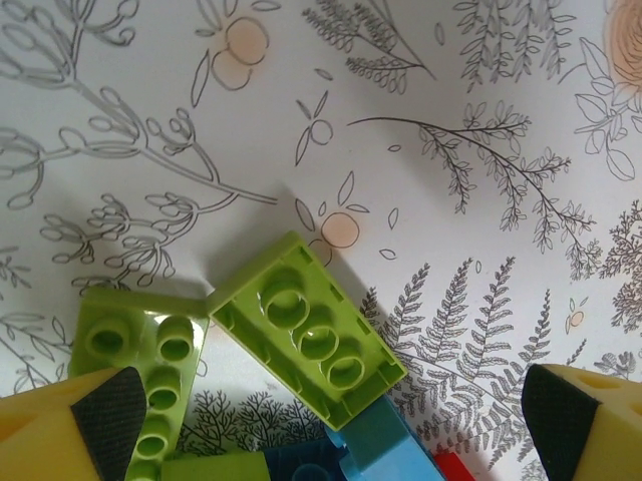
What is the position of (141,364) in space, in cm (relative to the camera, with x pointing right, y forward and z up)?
(-4.9, 10.4, -3.3)

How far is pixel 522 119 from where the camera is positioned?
12.9 cm

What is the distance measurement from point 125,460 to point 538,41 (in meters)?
0.16

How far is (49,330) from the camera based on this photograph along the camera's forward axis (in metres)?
0.10

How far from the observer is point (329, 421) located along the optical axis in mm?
128

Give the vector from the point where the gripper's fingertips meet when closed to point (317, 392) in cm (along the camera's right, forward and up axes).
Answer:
(-0.4, 3.6, -1.6)

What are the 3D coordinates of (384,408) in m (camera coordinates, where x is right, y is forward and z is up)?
(0.020, 0.127, -0.055)

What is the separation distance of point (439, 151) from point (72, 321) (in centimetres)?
11.7

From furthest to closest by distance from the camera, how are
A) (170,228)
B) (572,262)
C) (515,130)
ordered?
1. (572,262)
2. (515,130)
3. (170,228)

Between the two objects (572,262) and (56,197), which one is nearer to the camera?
(56,197)

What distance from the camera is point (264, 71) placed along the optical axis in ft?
0.33

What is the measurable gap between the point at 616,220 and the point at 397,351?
0.351 ft

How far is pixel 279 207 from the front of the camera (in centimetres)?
11.2

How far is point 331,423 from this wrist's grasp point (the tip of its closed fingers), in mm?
43

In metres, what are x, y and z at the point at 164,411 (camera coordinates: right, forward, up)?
(-0.045, 0.109, -0.048)

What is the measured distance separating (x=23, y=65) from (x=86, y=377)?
0.226 feet

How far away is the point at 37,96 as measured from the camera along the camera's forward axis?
86mm

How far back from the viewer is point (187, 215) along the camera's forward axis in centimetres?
10.5

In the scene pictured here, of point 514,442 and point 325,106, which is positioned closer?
point 325,106

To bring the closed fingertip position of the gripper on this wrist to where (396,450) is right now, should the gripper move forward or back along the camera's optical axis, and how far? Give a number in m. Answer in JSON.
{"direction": "forward", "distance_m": 0.025}

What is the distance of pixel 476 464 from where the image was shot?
0.611 ft

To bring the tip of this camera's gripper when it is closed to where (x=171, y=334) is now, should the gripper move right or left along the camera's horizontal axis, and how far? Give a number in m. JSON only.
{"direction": "left", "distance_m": 0.042}

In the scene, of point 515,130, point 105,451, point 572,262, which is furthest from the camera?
point 572,262

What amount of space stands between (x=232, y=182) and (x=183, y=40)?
0.117 feet

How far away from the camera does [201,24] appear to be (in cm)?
9.1

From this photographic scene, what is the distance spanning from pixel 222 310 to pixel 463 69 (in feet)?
0.33

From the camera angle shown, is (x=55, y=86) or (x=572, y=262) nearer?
(x=55, y=86)
